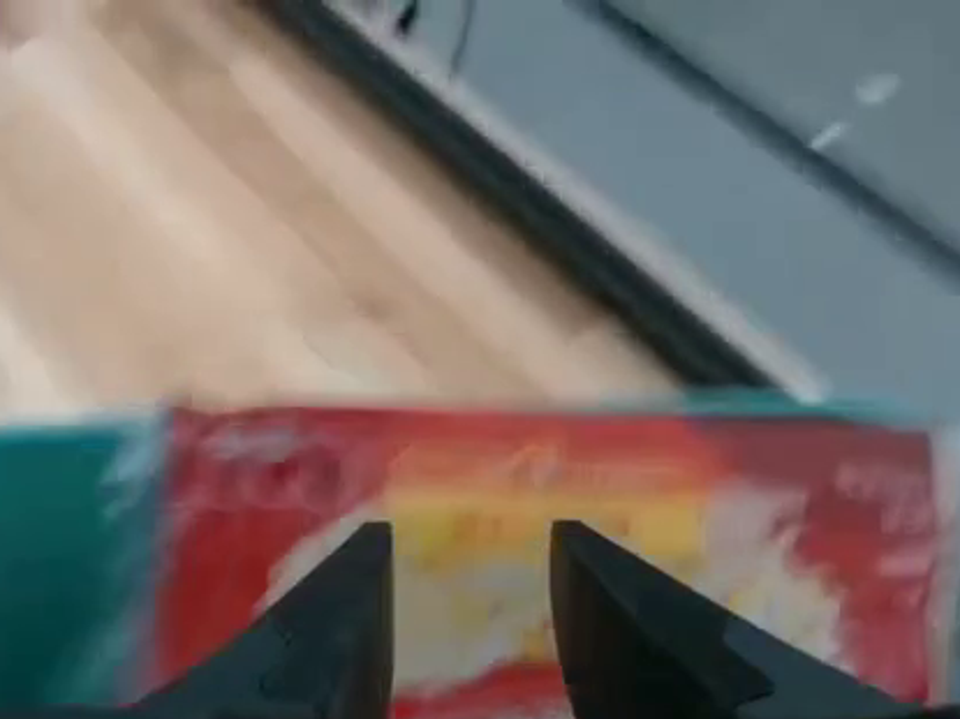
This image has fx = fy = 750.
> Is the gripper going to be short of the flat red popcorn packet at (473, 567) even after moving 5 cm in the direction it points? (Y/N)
N
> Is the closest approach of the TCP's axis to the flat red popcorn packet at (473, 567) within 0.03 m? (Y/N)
Y
